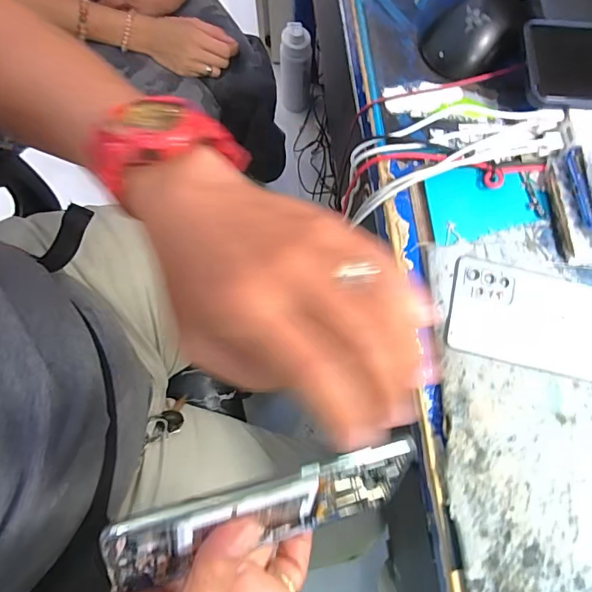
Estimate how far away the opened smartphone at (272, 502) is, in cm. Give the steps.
Edges: (103, 563), (405, 474)
Real size across the line of sight ≈ 17.0 cm
Apparent size = √((405 - 103)² + (563 - 474)²) = 315 px
Focal length ≈ 430 px
Depth = focal length · real size / apparent size = 430 · 17.0 / 315 = 23.2 cm
